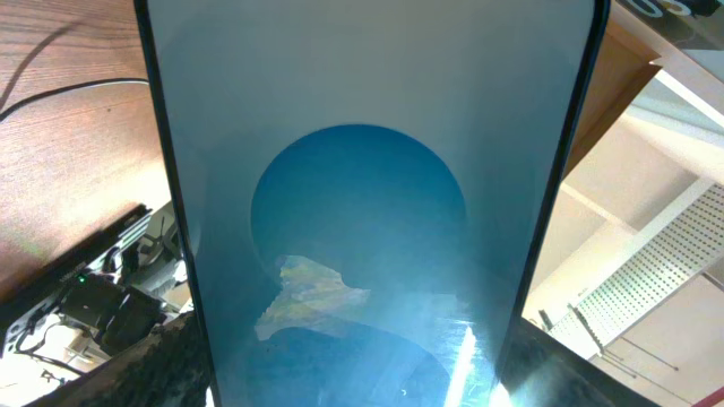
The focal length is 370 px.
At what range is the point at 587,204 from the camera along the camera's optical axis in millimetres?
2835

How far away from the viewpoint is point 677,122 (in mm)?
1932

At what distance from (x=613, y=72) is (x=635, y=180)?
2.410m

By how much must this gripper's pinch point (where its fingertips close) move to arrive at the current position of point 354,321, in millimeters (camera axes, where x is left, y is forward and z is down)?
(1, -7, -5)

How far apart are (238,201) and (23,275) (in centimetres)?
53.1

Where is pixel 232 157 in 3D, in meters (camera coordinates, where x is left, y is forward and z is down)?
(0.026, 0.073, -0.009)

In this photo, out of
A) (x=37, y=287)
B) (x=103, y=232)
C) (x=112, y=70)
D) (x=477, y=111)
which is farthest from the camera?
(x=103, y=232)

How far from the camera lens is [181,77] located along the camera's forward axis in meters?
0.067

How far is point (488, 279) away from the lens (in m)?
0.082

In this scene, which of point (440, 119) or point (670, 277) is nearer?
point (440, 119)

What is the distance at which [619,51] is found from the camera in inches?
32.52

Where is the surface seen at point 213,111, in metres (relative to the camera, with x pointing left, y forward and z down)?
(0.028, 0.069, -0.018)

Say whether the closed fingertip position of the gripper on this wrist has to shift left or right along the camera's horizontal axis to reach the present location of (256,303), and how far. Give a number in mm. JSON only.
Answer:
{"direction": "left", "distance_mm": 24}

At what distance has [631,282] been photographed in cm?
266.8

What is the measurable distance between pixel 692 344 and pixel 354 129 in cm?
343.5

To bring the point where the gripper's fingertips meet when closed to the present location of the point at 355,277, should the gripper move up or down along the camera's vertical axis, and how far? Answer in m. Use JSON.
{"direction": "up", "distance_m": 0.017}

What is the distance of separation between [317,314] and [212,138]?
0.152 ft

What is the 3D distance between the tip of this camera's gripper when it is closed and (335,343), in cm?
0.7

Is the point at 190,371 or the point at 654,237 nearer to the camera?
the point at 190,371

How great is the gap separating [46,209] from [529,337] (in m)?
0.515

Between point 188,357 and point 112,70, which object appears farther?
point 112,70

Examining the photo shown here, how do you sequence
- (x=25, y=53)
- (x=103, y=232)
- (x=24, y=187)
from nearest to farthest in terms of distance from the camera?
1. (x=25, y=53)
2. (x=24, y=187)
3. (x=103, y=232)

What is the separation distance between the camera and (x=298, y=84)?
0.067 metres

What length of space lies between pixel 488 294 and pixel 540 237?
0.68 inches

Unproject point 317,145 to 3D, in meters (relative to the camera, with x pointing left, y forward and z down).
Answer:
(0.009, 0.072, -0.011)

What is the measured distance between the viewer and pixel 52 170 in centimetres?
38.3

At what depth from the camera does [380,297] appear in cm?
8.5
